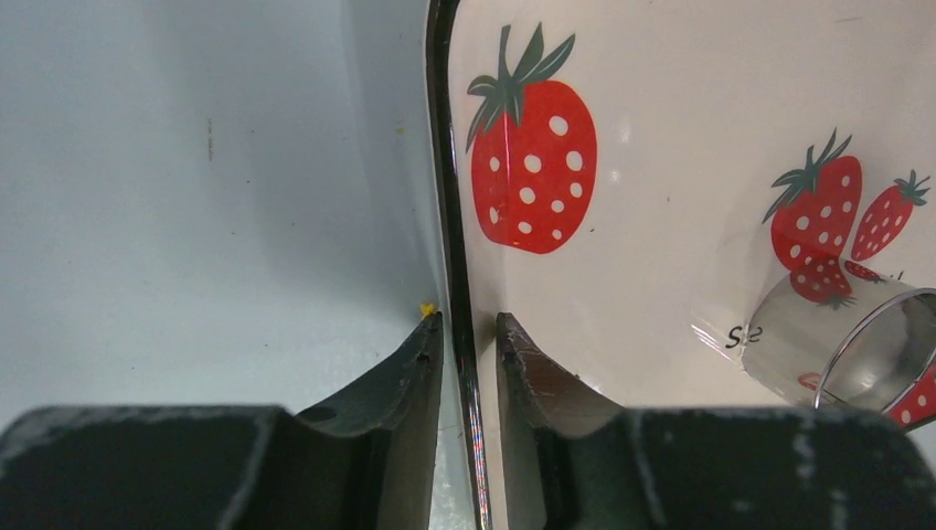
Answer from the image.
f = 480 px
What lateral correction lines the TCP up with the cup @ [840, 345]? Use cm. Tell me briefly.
Approximately 13.5 cm to the right.
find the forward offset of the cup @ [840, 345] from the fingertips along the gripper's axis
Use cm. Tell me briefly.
0.5 cm along the approach axis.
